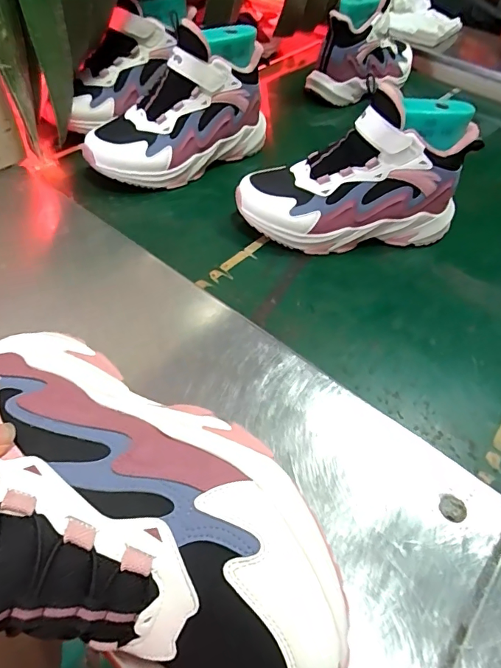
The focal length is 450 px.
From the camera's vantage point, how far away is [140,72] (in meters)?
0.625

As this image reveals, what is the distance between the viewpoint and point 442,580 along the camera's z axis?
0.275 meters

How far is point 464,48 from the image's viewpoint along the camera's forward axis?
0.983 m

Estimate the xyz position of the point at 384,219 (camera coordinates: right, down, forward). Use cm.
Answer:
(15.3, -13.1, 50.8)

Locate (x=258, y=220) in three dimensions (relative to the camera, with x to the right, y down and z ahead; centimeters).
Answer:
(1.0, -12.9, 50.9)

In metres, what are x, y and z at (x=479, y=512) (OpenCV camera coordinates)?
(0.156, 0.122, 0.303)

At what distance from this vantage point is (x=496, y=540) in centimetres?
29.3

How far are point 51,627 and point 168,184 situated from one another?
50.2cm

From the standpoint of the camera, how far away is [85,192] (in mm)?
556

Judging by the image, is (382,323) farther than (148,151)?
No

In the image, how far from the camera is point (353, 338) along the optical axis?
0.442 metres

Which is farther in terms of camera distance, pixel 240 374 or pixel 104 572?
pixel 240 374

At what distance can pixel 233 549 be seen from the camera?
0.628 feet

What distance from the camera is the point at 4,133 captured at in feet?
1.657

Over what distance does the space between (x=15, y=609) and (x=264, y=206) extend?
42.4cm

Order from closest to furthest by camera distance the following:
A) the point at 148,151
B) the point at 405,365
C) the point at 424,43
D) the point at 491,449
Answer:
1. the point at 491,449
2. the point at 405,365
3. the point at 148,151
4. the point at 424,43

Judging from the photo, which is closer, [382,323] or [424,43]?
[382,323]

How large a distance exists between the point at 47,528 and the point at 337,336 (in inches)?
12.59

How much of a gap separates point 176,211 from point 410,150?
0.979 feet

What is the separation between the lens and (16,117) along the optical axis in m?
0.504

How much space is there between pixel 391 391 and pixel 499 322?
16.4 centimetres

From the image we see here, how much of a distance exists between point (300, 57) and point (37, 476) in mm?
1017

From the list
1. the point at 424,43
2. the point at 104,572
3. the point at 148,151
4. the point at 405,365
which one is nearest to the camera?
the point at 104,572
